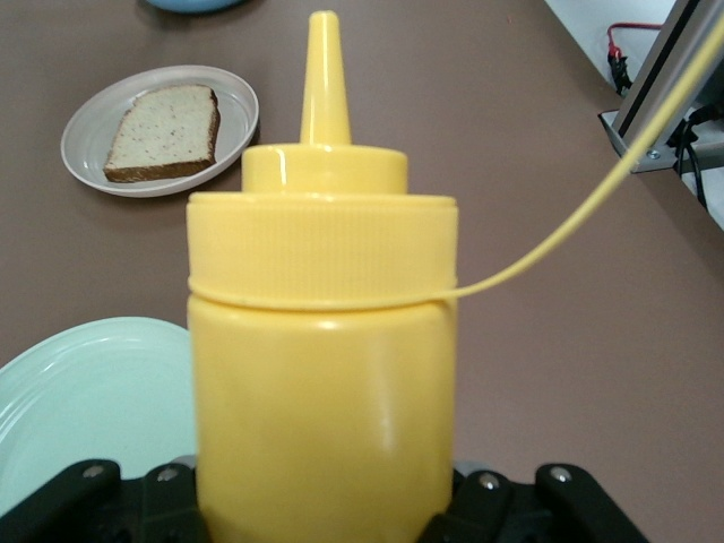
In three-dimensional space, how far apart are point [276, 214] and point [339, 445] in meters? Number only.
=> 0.045
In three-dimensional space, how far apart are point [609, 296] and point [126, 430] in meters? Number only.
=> 0.366
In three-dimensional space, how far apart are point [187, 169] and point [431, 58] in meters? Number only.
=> 0.319
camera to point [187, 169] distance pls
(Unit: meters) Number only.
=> 0.425
